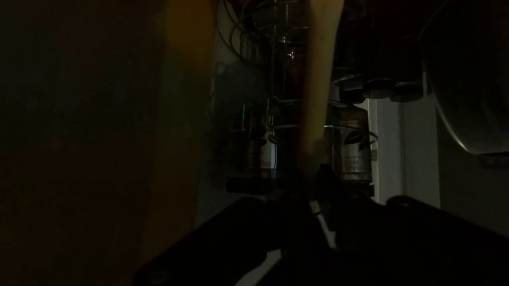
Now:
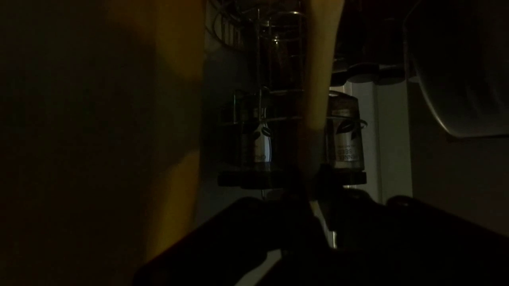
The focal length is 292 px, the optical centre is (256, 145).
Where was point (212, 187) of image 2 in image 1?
[222, 194]
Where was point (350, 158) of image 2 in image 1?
[356, 169]
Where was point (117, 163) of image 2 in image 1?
[120, 153]
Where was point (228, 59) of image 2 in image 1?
[245, 72]
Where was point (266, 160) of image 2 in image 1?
[272, 167]
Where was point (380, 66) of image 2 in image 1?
[396, 83]
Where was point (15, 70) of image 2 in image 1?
[33, 62]
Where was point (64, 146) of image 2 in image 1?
[71, 132]
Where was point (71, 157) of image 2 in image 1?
[77, 143]
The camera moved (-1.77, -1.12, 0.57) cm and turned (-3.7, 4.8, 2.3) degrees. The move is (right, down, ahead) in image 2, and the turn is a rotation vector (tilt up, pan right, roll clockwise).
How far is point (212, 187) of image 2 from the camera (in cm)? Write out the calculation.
Same point in image 1: (222, 194)
Lens distortion: small
With the camera's turn undone = (222, 194) rotated by (3.7, -4.8, -2.3) degrees = (199, 177)
Disparity in x = 199 - 212 = -13 px
Pixels from centre = 199 - 256 = -57 px
Depth = (focal length * move right - pixels from centre * move ahead) / disparity = (292 * (-1.77) - (-57) * 0.57) / (-13) = (-516.84 - (-32.49)) / (-13) = -484.35 / (-13) = 37.3 cm
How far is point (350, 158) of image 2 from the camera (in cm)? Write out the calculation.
Same point in image 1: (356, 169)
Lens distortion: small
With the camera's turn undone = (356, 169) rotated by (3.7, -4.8, -2.3) degrees = (330, 146)
Disparity in x = 330 - 350 = -20 px
Pixels from centre = 330 - 256 = 74 px
Depth = (focal length * move right - pixels from centre * move ahead) / disparity = (292 * (-1.77) - 74 * 0.57) / (-20) = (-516.84 - 42.18) / (-20) = -559.02 / (-20) = 28.0 cm
